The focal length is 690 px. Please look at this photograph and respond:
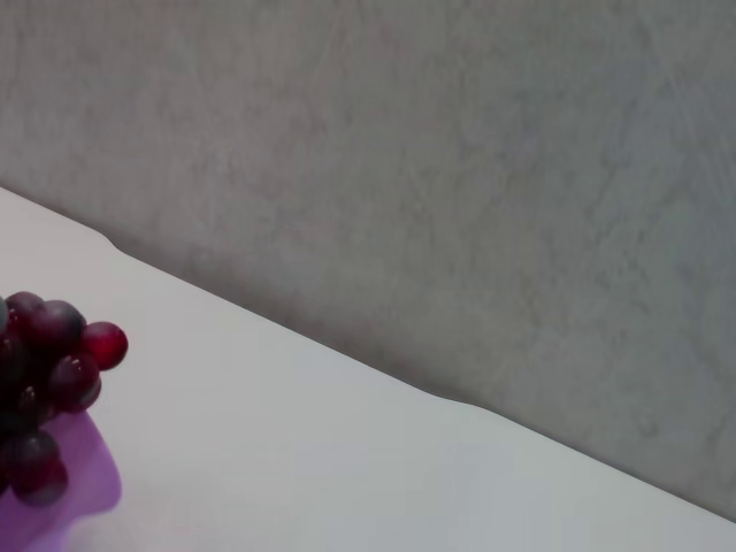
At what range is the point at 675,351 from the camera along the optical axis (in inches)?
20.75

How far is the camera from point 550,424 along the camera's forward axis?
1.874 ft

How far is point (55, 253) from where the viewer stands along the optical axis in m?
0.597

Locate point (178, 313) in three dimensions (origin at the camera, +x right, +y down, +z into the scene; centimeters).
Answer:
(-16.0, 2.9, 56.6)

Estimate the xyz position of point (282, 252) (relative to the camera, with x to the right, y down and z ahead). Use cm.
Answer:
(-8.4, -2.3, 62.6)

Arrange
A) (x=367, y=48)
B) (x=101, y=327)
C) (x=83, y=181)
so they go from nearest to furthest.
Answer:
(x=101, y=327) → (x=367, y=48) → (x=83, y=181)

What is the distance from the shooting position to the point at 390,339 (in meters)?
0.606

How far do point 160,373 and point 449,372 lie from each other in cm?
24.4

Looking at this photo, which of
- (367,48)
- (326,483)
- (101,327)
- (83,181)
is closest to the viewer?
(101,327)

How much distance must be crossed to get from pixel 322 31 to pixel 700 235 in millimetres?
336

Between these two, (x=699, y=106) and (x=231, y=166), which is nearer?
(x=699, y=106)

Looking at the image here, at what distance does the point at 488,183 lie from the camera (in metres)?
0.553

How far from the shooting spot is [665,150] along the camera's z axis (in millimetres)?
507

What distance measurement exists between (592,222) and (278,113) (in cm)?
27.8

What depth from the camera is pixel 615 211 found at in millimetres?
525

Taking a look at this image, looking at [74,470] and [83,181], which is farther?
[83,181]

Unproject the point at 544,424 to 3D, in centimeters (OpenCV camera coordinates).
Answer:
(13.8, 12.1, 57.3)

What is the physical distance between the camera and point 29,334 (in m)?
0.234

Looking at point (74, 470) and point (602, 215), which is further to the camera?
point (602, 215)

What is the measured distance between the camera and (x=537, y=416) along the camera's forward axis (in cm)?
57.4

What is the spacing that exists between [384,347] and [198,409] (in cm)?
21.6

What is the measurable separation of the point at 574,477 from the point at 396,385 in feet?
0.503

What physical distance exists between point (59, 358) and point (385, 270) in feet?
1.240
